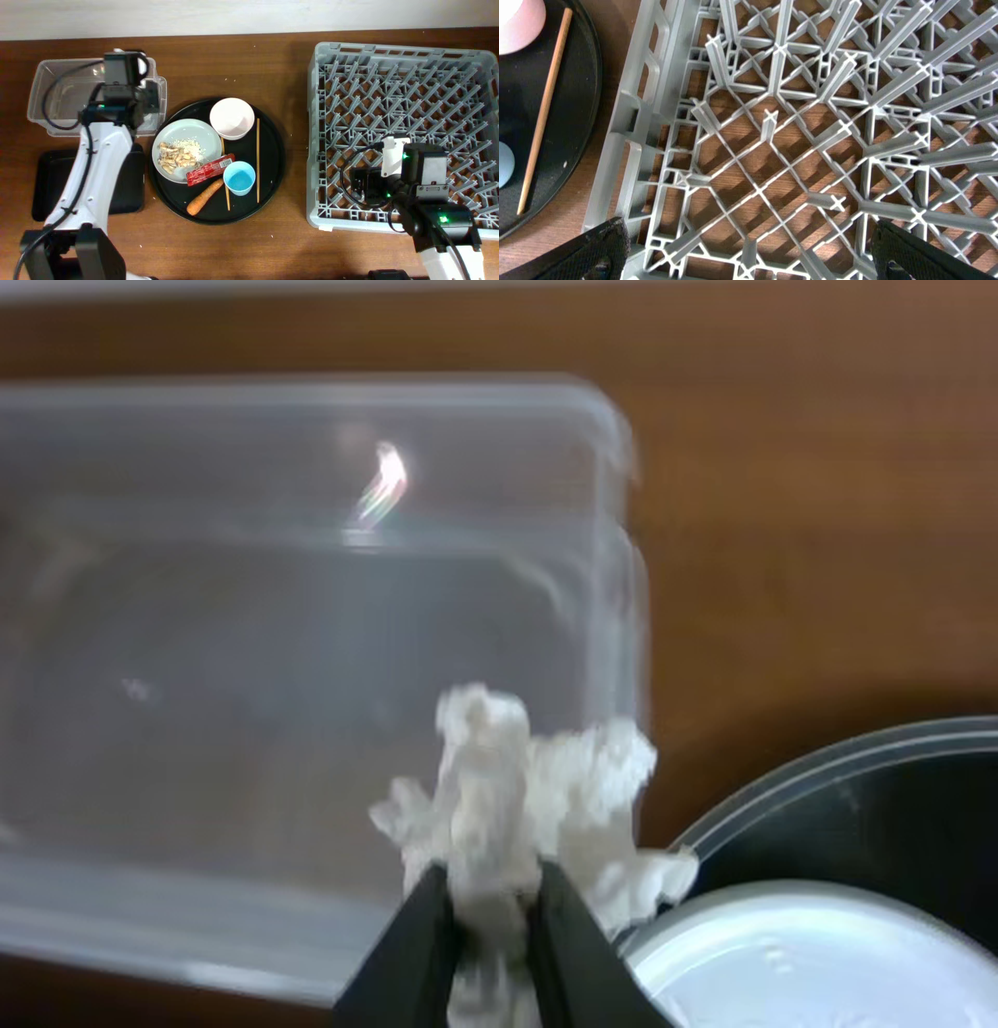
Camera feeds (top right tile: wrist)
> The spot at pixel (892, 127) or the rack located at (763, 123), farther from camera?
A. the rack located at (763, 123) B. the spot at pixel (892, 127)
B. the spot at pixel (892, 127)
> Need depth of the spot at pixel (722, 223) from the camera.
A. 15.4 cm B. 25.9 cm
B. 25.9 cm
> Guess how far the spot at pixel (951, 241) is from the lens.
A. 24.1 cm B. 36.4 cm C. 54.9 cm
A. 24.1 cm
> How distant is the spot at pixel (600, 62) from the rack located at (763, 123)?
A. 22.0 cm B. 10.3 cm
A. 22.0 cm
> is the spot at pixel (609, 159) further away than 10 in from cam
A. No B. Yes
A. No
